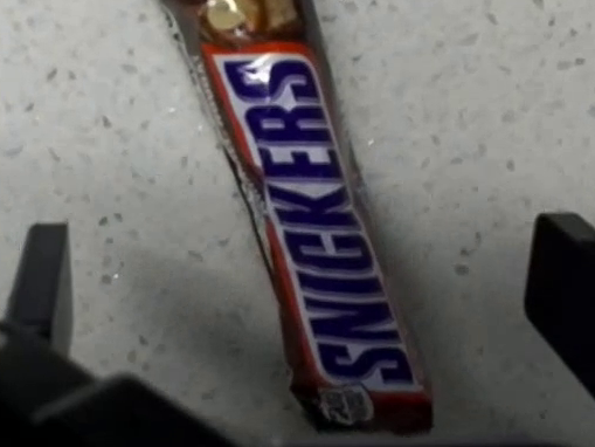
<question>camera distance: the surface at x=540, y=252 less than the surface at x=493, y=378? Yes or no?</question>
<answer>Yes.</answer>
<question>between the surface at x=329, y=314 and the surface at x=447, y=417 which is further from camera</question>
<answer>Of the surface at x=329, y=314 and the surface at x=447, y=417, the one farther from the camera is the surface at x=447, y=417.</answer>
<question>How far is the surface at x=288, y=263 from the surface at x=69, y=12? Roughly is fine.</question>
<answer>Between the surface at x=288, y=263 and the surface at x=69, y=12, the distance is 7 cm.</answer>
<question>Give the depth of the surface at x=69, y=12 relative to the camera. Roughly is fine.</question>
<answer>Seen from the camera, the surface at x=69, y=12 lies at a depth of 19 cm.</answer>
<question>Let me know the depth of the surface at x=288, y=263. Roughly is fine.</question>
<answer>Relative to the camera, the surface at x=288, y=263 sits at a depth of 18 cm.</answer>
